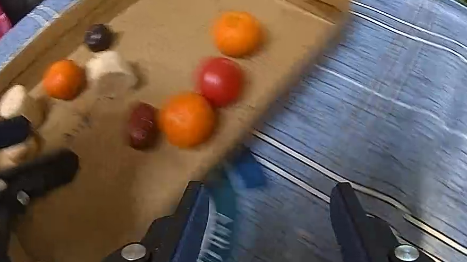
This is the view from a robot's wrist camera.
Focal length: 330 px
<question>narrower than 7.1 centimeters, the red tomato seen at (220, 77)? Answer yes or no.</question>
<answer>yes</answer>
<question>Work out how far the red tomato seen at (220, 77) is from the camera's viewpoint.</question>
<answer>Seen from the camera, the red tomato seen at (220, 77) lies at a depth of 20.4 centimeters.</answer>
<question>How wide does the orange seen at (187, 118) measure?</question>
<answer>The true width of the orange seen at (187, 118) is 3.3 centimeters.</answer>
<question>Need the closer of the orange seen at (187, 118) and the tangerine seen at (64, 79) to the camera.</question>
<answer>Checking the orange seen at (187, 118) against the tangerine seen at (64, 79), the one with less depth is the orange.</answer>
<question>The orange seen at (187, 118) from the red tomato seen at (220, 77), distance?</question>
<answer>A straight line from the orange seen at (187, 118) to the red tomato seen at (220, 77) would be 3.5 centimeters long.</answer>
